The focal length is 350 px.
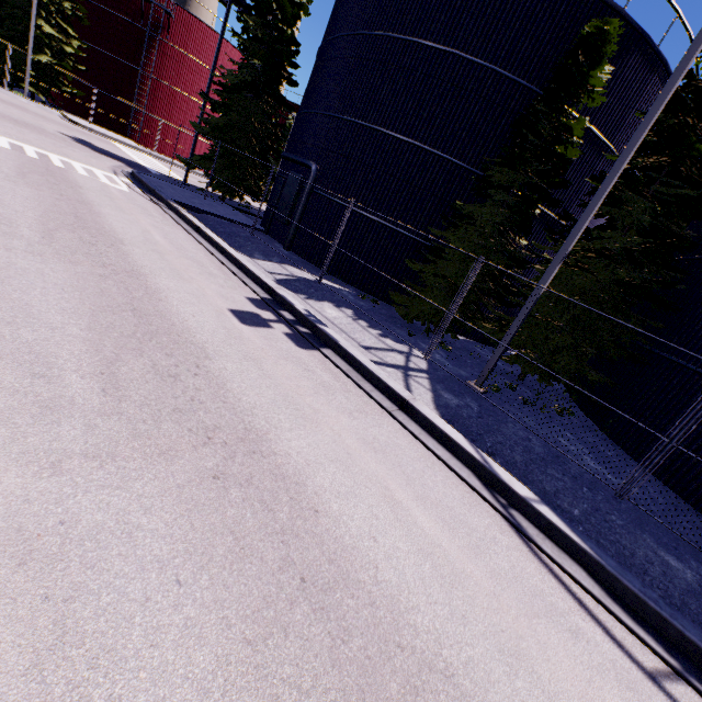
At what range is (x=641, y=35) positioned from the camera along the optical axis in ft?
40.0

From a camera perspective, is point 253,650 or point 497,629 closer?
point 253,650

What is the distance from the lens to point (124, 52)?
31.4 m

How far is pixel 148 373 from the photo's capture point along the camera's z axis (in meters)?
4.50

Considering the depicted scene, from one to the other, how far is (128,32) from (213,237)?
3444 centimetres

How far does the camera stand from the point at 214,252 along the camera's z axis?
1085cm

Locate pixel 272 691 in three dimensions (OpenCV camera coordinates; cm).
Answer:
(-50, 218, 224)

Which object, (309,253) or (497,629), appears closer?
(497,629)

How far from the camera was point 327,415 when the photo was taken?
5453 mm

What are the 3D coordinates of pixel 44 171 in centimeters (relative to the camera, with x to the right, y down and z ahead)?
(-966, -565, 1105)

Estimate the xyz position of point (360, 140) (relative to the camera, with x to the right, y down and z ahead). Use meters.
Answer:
(0.38, -8.67, 14.49)

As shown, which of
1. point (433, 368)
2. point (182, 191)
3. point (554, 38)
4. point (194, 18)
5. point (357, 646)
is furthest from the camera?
point (194, 18)

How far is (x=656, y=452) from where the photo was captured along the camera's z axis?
22.3ft

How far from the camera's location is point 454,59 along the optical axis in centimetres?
1264

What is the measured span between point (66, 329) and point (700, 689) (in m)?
8.38

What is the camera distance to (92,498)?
9.27ft

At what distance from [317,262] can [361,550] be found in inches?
554

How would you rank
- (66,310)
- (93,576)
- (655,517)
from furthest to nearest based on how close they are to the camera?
1. (655,517)
2. (66,310)
3. (93,576)

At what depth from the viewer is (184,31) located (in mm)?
31969

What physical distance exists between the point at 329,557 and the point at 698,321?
1249cm

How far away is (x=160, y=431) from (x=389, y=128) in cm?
1441

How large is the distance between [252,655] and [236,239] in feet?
48.9
